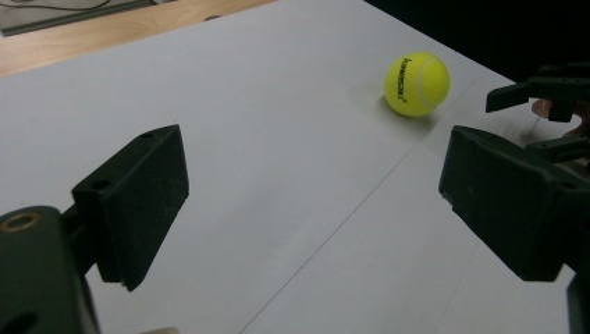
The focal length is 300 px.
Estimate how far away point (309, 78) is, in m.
0.353
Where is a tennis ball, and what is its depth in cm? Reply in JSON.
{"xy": [416, 85], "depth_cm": 29.9}
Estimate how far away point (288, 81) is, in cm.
34.3
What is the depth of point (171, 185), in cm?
9.0
